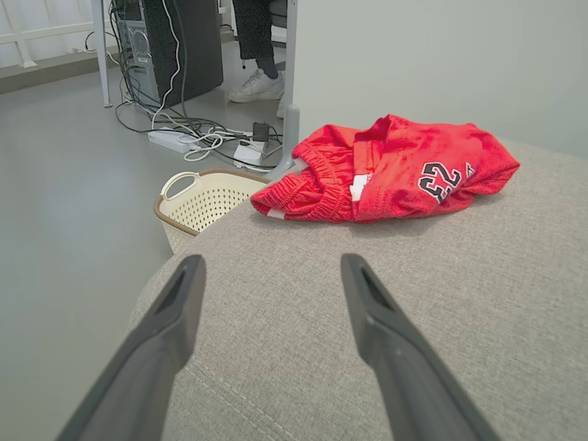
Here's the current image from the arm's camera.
In terms of distance to the camera, between pixel (532, 321) and the garment located at (393, 169) the larger belongs to the garment located at (393, 169).
From the viewpoint of this photo, pixel (145, 126) is 152.8 cm away.
In this image, the depth of pixel (26, 275) is roughly 78.6 cm.
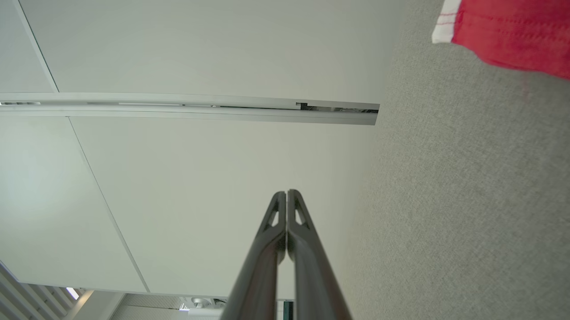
In terms of distance to the camera, between pixel (505, 209) and pixel (90, 29) the larger belongs to pixel (90, 29).
From the viewpoint of this photo, pixel (143, 291) is 105.0 cm away.
In this image, the depth of pixel (183, 227) is roughly 89.3 cm.
